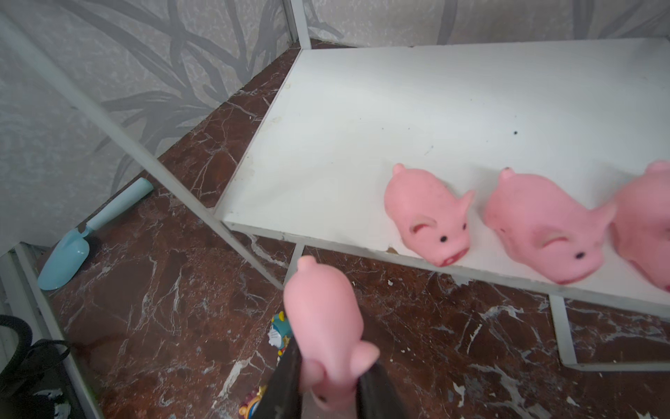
**Which one's nearer, pixel [537, 83] or pixel [378, 404]?
Options: pixel [378, 404] | pixel [537, 83]**
pixel [378, 404]

**Between pixel [214, 72] and pixel [388, 138], which is at greater depth?
Options: pixel [214, 72] | pixel [388, 138]**
pixel [214, 72]

**How far is pixel [459, 336] from where the picture was taken?
Options: 9 inches | 32 inches | 17 inches | 5 inches**
9 inches

**Estimate depth: pixel [605, 59].
Options: 57 inches | 28 inches | 14 inches | 7 inches**
7 inches

**How much is the distance from pixel [605, 59] to pixel [388, 138]?
Options: 14 inches | 7 inches**
7 inches

